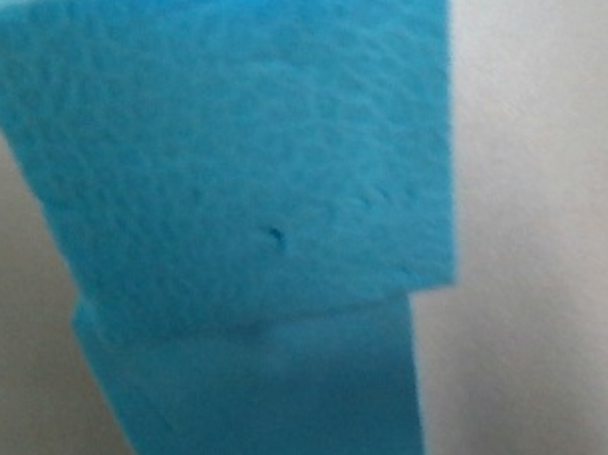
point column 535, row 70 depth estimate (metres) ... 0.305
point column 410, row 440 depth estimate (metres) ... 0.157
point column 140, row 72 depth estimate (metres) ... 0.103
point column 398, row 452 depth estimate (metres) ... 0.159
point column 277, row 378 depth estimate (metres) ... 0.146
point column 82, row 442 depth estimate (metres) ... 0.199
